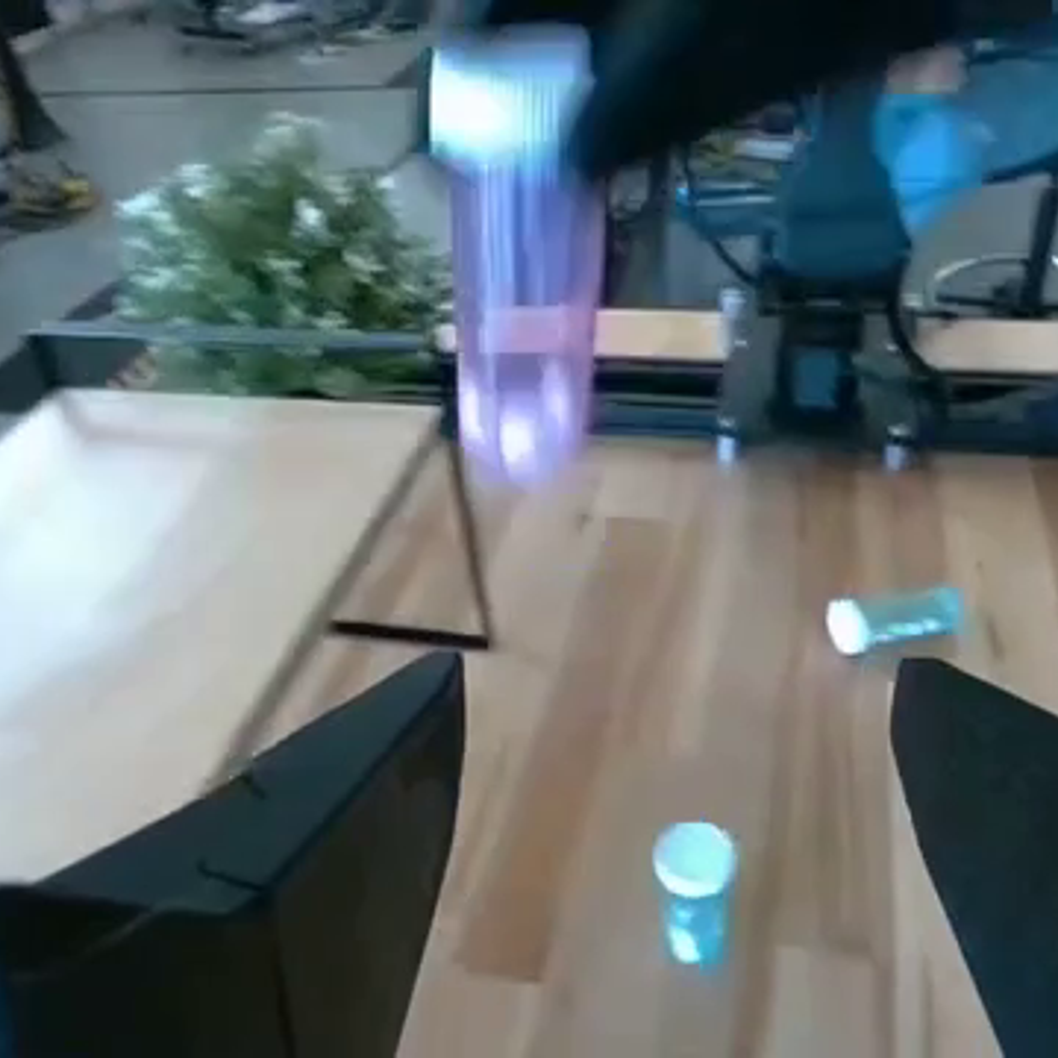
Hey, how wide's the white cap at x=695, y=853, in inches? About 1.1 inches across.
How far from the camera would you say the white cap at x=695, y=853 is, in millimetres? 337 millimetres, roughly.
